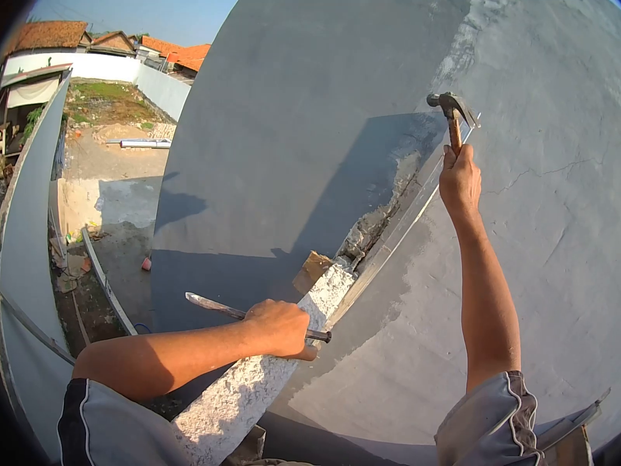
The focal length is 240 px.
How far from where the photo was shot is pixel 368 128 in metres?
0.573

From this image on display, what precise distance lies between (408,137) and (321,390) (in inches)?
39.08

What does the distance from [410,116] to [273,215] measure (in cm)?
50.7

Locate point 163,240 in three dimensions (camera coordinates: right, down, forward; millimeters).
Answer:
(-773, 44, 1083)

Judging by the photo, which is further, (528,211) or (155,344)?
(528,211)

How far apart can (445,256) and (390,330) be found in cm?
28.4

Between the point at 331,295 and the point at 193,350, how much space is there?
1.182 feet

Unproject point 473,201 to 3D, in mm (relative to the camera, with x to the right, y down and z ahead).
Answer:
(270, -51, 327)

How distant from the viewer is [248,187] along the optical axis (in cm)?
78.0

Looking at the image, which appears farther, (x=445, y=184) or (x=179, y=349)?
(x=445, y=184)

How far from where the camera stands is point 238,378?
0.286 meters

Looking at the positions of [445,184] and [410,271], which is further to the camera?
[410,271]

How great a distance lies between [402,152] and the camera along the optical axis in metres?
0.546

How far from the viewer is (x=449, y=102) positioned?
0.998ft

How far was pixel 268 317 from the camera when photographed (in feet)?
1.105

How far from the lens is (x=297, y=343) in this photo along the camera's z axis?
0.340 metres

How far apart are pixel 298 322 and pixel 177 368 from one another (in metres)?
0.201

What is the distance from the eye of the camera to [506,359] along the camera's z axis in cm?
20.2

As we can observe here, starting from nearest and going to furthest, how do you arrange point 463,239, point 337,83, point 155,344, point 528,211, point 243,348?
point 155,344 → point 243,348 → point 463,239 → point 528,211 → point 337,83

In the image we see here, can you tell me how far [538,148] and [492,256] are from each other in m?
0.400

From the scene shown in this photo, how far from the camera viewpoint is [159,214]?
1.063 m

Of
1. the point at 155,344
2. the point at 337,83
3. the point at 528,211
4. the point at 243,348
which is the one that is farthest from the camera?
the point at 337,83

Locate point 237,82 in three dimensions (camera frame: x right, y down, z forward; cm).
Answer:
(-26.7, -52.6, 69.7)
